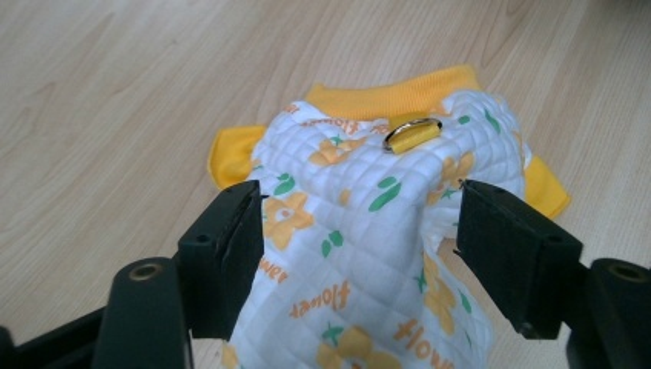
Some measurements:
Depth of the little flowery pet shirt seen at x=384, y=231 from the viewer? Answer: 5.0 in
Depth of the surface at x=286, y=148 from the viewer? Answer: 7.2 in
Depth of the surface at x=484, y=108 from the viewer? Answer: 6.4 in
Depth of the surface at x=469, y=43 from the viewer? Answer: 9.2 in
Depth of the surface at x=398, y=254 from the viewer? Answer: 4.9 in
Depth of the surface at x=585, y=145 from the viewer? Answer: 8.2 in
